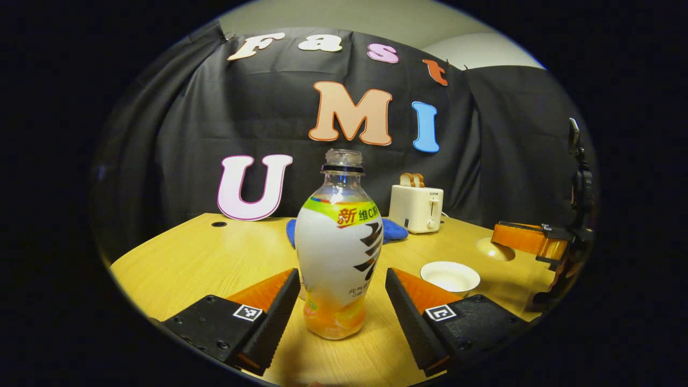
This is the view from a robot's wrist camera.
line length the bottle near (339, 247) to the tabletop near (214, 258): 0.303 meters
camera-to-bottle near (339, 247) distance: 0.096 meters
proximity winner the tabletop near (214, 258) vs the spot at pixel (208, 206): the tabletop near (214, 258)
